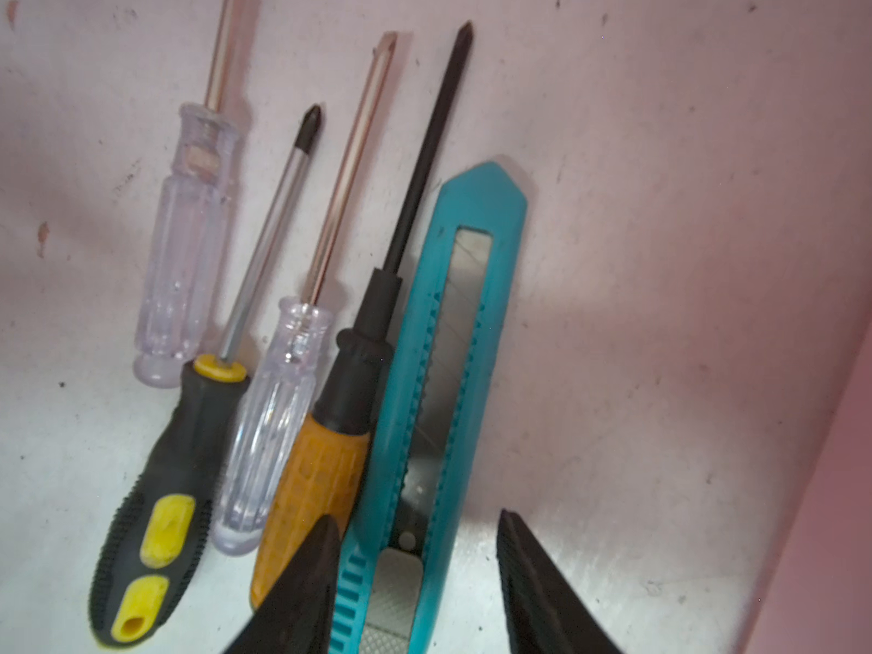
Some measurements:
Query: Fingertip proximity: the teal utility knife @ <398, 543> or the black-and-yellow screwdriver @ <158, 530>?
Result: Should be the teal utility knife.
